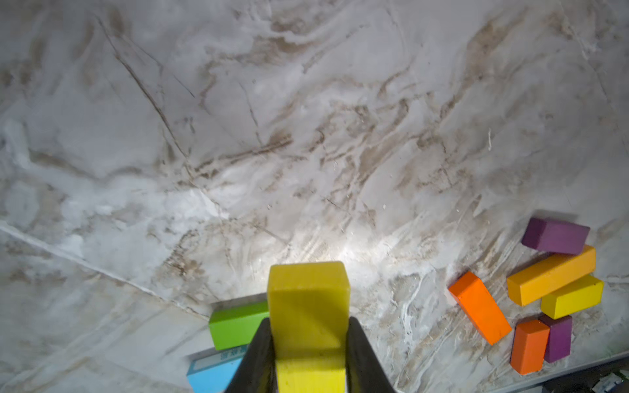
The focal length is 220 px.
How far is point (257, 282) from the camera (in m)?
0.202
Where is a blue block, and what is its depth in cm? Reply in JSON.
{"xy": [213, 370], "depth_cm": 20.2}
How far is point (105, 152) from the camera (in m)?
0.158
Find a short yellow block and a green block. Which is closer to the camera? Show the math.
Short yellow block: pixel (558, 300), depth ≈ 24.4 cm
Green block: pixel (234, 324), depth ≈ 19.2 cm
Compare the depths: 19.2 < 24.4
Answer: green block
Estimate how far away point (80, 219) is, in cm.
16.7
